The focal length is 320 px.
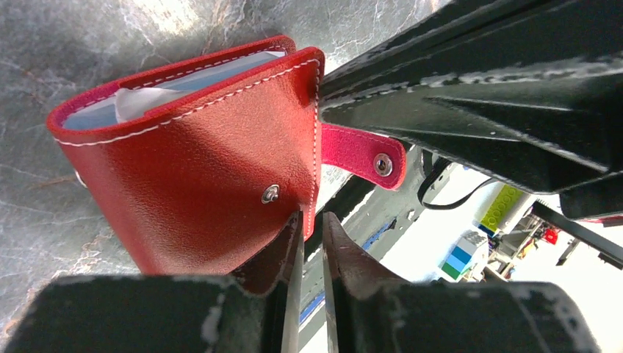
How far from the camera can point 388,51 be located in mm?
84

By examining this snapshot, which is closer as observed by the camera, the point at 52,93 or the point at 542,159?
the point at 52,93

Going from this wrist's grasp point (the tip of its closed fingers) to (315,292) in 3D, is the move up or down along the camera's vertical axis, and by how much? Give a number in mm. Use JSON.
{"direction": "down", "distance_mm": 72}

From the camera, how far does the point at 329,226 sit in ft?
0.390

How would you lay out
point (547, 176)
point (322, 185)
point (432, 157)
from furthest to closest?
1. point (432, 157)
2. point (322, 185)
3. point (547, 176)

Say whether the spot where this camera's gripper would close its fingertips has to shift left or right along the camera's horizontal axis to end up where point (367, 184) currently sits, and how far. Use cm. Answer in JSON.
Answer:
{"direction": "right", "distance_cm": 3.7}

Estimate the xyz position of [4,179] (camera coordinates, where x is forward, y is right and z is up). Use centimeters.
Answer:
(7.9, -7.8, 0.0)

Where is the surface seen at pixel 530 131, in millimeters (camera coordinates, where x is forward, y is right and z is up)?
(82, 55, 12)

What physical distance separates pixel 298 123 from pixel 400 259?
30.1cm

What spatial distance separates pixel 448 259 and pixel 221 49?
0.586 m

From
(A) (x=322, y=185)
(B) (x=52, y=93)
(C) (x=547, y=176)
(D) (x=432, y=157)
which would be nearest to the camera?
(B) (x=52, y=93)

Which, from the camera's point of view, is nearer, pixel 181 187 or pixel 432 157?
pixel 181 187

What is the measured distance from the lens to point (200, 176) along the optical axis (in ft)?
0.294

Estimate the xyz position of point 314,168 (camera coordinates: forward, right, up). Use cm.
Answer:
(12.9, -0.1, 0.4)

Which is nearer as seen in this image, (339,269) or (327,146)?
(339,269)

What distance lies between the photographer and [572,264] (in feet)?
11.574

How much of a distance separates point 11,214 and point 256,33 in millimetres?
86

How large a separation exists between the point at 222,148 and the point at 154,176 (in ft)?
0.064

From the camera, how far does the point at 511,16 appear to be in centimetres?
6.5

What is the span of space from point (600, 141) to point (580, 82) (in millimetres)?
20

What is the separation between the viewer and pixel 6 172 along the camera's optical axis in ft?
0.258

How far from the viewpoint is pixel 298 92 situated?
0.101m

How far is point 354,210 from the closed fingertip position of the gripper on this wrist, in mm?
78

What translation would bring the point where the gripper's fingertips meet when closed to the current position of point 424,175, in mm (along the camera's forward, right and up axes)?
(118, 92, 21)

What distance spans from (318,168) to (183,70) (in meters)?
0.063

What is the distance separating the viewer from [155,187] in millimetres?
81

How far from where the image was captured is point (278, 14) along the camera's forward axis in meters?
0.105
